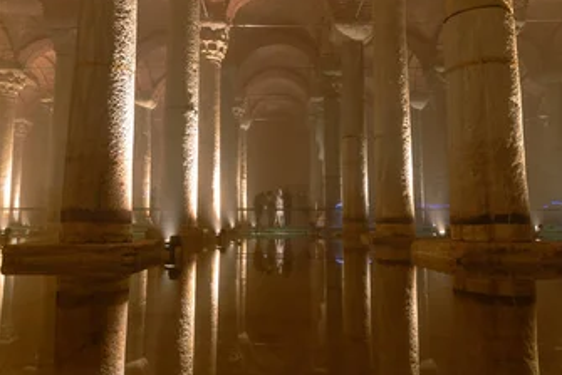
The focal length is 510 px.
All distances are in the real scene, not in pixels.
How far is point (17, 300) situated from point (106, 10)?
326cm

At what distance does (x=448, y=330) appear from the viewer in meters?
2.95

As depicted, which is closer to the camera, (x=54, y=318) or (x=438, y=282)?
(x=54, y=318)

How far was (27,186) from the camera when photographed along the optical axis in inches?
1025

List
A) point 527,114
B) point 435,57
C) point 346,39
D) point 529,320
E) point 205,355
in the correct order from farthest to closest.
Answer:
1. point 527,114
2. point 435,57
3. point 346,39
4. point 529,320
5. point 205,355

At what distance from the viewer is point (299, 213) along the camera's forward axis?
27658 mm

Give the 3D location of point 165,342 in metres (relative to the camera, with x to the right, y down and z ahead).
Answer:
(-0.61, 0.81, 2.70)

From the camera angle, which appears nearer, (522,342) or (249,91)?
(522,342)

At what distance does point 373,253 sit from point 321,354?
645cm

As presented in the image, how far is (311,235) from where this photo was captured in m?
18.9

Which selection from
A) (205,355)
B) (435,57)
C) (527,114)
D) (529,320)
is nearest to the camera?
(205,355)

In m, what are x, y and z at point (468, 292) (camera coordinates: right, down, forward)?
(1.56, 0.87, 4.28)

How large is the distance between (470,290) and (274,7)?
49.1 feet

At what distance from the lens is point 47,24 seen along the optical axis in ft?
44.2

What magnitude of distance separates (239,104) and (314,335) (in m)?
19.2

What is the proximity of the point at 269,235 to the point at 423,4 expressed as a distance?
10162 millimetres

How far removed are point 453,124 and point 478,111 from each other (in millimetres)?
292

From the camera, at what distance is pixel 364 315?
11.3 feet

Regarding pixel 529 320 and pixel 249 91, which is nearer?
pixel 529 320

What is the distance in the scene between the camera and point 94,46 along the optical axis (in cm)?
542

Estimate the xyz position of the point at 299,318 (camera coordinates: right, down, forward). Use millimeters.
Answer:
(118, 857, 3357)

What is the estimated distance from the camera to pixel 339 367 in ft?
7.43

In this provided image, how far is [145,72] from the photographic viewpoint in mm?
21221
